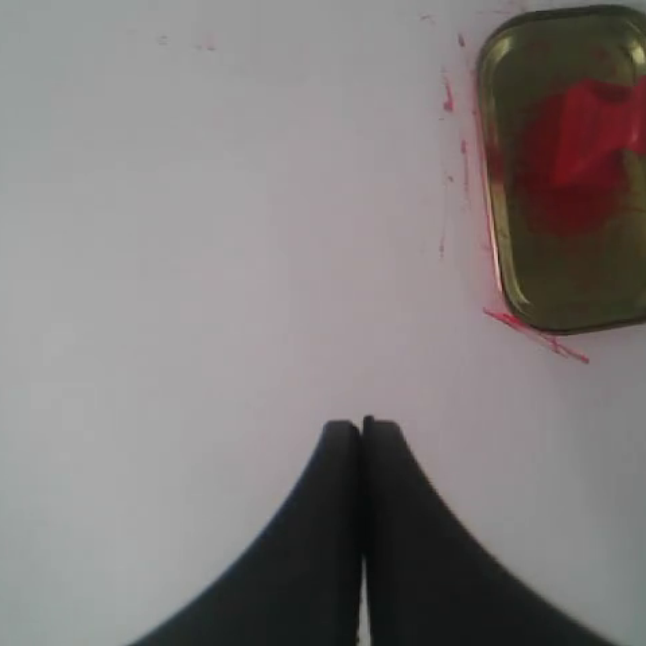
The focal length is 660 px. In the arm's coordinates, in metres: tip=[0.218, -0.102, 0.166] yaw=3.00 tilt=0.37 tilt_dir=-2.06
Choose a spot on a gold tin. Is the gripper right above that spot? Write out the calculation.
Gold tin: pixel (617, 275)
Where the gripper would land: (303, 365)
Gap right in the picture ≈ 0.135 m
Gap up in the picture ≈ 0.038 m
Picture right, in the arm's axes = (cos(yaw), sin(yaw)) = (cos(3.00), sin(3.00)) = (-0.990, 0.141)
Picture up, in the arm's axes = (-sin(yaw), cos(yaw)) = (-0.141, -0.990)
Move = gap right × picture right + gap up × picture up = 0.135 × (-0.990, 0.141) + 0.038 × (-0.141, -0.990) = (-0.139, -0.019) m
Target = tip + move = (0.218, -0.102) + (-0.139, -0.019) = (0.079, -0.121) m
Length of the move = √((-0.139)² + (-0.019)²) = 0.140 m
Lined up (within 0.02 m)? 0.140 ≥ 0.02, so no
